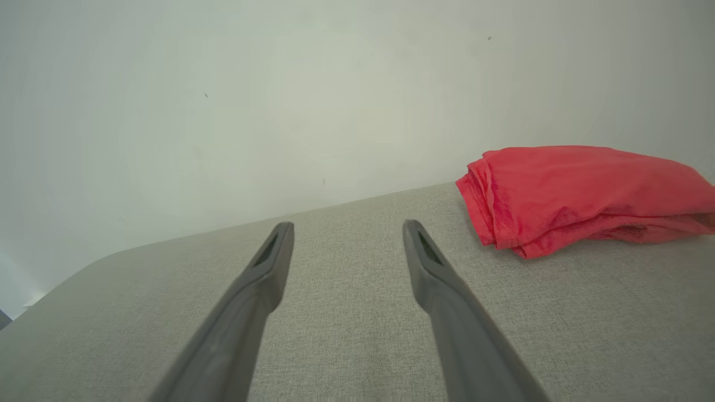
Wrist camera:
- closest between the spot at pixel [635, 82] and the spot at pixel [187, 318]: spot at pixel [187, 318]
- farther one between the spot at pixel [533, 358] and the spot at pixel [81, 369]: spot at pixel [81, 369]
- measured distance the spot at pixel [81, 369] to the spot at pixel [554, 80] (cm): 83.3
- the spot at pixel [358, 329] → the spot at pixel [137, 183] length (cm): 73.5
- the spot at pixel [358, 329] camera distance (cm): 23.9
